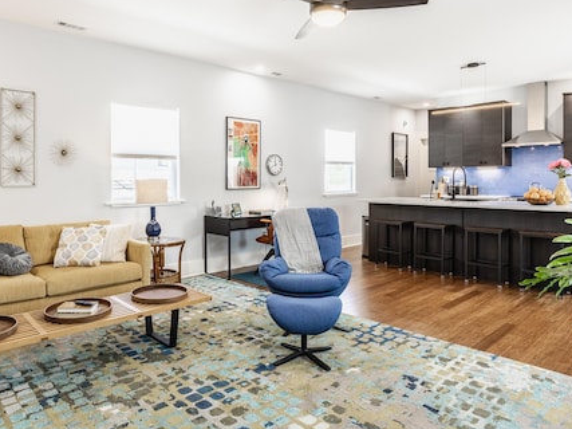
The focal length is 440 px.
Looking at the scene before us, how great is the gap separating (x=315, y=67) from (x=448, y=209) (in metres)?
2.71

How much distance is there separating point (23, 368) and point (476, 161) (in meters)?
8.16

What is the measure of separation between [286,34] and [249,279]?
2.98m

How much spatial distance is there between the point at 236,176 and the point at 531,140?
4.94 meters

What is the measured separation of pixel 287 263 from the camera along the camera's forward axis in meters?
3.72

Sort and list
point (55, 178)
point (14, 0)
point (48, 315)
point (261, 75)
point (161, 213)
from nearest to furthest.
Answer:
1. point (48, 315)
2. point (14, 0)
3. point (55, 178)
4. point (161, 213)
5. point (261, 75)

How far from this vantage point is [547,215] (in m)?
5.55

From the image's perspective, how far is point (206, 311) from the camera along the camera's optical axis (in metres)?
4.24

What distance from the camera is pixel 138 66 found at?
5235mm

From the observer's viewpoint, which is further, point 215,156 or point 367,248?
point 367,248

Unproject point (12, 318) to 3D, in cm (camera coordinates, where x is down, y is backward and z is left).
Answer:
(66, -267, 173)

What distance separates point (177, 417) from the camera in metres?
2.39

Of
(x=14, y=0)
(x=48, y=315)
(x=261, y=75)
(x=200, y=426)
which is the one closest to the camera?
(x=200, y=426)

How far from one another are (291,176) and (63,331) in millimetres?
5109

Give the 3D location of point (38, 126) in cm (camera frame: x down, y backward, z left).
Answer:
(-93, -446, 261)

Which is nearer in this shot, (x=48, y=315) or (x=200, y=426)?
(x=200, y=426)

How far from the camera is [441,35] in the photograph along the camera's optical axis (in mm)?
5140

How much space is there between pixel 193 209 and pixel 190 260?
2.25 feet

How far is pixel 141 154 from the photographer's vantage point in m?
5.36

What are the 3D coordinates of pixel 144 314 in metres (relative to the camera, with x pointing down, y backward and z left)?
(0.69, -3.00, 0.98)

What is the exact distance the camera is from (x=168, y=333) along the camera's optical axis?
3654mm

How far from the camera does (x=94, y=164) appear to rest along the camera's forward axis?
4.92m

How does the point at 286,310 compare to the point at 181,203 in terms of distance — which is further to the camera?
the point at 181,203
